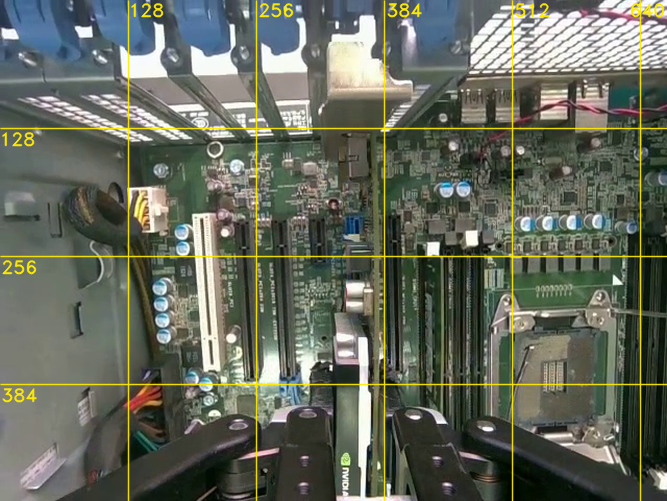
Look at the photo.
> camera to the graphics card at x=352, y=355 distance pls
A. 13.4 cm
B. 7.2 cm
A
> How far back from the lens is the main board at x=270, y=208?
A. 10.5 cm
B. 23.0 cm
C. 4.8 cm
B
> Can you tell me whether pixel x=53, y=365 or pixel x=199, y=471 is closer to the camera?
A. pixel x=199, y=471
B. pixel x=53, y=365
A
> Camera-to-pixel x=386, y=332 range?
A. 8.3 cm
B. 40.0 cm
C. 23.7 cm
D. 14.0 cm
C
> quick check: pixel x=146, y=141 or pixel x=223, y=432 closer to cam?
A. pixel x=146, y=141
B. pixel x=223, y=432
B
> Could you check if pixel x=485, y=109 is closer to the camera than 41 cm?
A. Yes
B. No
A
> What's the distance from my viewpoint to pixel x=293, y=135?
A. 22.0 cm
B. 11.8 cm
A
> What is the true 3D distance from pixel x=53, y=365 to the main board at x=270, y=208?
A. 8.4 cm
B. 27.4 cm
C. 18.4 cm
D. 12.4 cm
D
